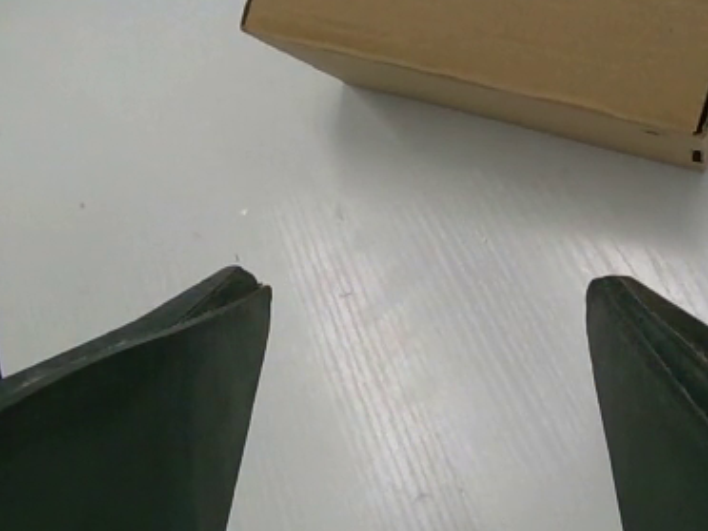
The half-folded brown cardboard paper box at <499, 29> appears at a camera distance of 25 centimeters.
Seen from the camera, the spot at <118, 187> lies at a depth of 42 centimeters.
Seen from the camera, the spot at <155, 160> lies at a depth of 41 centimeters.
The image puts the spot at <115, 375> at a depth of 9 centimeters.
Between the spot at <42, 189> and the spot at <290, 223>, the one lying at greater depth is the spot at <42, 189>.
